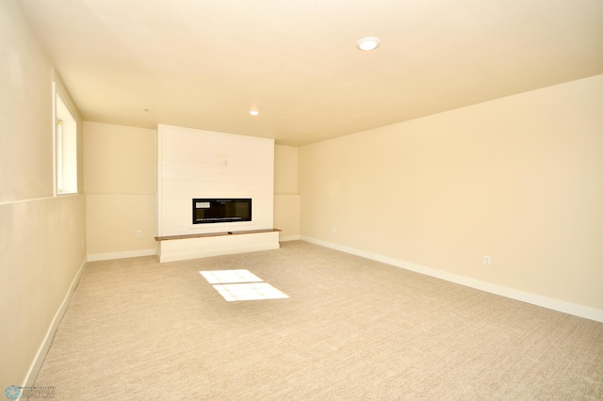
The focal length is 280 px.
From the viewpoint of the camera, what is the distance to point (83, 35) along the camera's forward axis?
212 centimetres

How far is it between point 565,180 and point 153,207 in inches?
245

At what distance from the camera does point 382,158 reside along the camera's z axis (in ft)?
16.6

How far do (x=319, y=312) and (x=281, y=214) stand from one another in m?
4.23

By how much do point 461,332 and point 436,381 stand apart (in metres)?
0.85

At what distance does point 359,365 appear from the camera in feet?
6.59

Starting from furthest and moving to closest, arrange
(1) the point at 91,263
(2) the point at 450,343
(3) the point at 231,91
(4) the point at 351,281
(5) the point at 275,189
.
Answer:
(5) the point at 275,189
(1) the point at 91,263
(4) the point at 351,281
(3) the point at 231,91
(2) the point at 450,343

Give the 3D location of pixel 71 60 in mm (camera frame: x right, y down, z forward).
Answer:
(-2108, -1280, 2541)

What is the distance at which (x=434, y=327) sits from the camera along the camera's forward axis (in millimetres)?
2602

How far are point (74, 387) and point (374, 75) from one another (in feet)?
11.2

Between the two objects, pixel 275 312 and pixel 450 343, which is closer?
pixel 450 343

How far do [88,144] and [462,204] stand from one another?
20.2 ft

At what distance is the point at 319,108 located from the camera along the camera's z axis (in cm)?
392

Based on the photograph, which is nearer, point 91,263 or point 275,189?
point 91,263

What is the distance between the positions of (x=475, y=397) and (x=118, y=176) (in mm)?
5886

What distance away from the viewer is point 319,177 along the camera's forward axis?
6.57 metres

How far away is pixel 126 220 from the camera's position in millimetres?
5145

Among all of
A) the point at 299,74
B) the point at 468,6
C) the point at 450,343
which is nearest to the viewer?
the point at 468,6

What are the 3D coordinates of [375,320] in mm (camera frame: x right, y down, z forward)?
(725, 1178, 2723)

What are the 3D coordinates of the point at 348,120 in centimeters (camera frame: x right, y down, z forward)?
(76, -132, 454)

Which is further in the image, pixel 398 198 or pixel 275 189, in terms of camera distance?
pixel 275 189

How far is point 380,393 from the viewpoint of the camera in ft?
5.68

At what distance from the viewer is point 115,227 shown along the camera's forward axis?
16.6 ft
